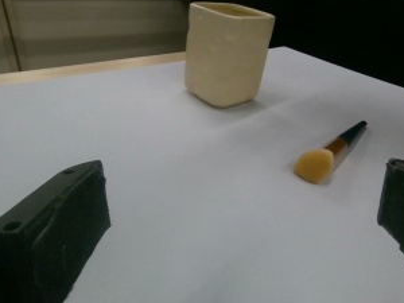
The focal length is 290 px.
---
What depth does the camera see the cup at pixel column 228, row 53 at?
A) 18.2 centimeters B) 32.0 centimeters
B

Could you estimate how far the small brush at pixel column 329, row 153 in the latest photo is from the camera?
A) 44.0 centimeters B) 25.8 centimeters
B

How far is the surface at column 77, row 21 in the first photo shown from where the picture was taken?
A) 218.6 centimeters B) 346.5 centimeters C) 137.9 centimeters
C

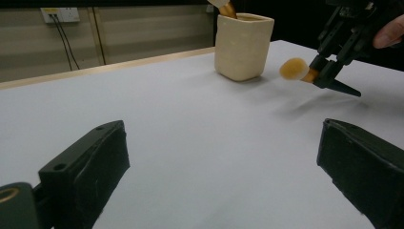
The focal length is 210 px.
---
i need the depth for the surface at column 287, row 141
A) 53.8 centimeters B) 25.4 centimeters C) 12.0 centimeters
B

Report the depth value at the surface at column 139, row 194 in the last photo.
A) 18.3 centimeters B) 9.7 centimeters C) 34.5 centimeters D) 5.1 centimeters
A

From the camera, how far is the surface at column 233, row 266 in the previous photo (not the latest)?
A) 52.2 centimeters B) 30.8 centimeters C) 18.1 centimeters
C

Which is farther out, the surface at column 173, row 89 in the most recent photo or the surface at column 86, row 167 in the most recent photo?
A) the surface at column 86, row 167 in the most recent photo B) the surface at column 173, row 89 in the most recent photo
B

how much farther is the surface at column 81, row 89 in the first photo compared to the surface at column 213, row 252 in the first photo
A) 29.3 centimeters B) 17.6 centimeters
B

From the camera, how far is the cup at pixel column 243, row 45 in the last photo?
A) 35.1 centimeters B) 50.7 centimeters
A

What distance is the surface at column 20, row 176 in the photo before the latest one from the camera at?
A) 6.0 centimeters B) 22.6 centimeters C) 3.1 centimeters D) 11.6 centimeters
B

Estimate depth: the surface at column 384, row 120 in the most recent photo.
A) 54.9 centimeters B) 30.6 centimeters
B

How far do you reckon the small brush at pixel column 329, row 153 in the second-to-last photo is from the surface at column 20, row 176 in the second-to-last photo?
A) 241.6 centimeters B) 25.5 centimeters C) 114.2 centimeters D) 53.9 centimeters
B

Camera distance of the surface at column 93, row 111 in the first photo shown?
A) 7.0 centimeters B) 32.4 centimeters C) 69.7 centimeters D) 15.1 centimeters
B

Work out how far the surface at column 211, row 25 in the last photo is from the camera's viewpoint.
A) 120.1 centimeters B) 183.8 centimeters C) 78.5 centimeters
B

